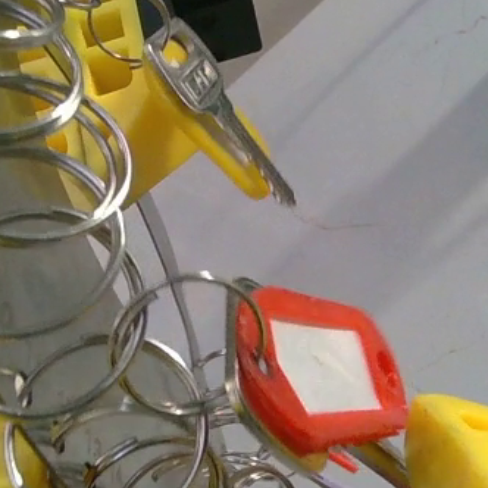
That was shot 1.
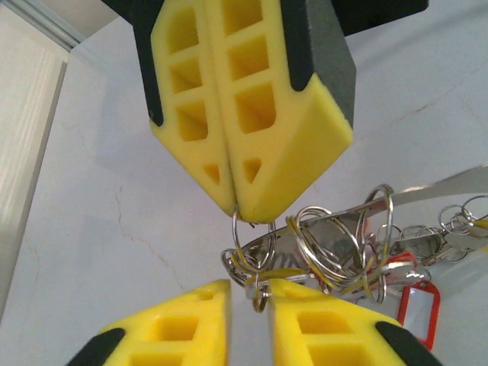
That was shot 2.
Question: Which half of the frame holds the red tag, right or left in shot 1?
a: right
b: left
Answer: a

